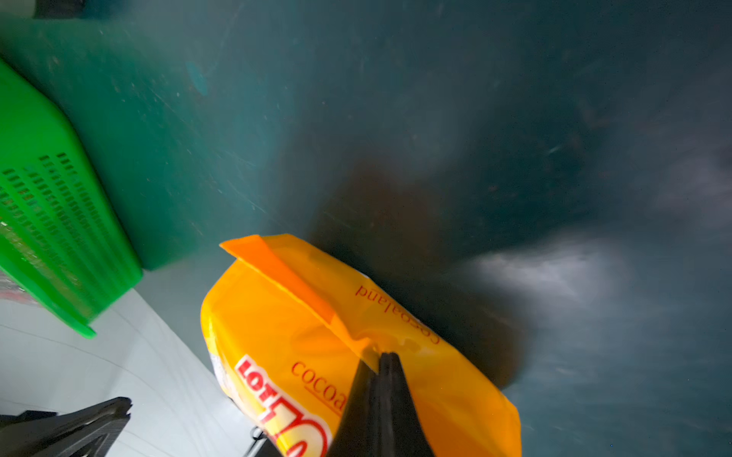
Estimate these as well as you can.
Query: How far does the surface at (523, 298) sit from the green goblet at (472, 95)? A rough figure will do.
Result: No green goblet visible.
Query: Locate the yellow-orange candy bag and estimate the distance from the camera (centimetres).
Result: (297, 337), 9cm
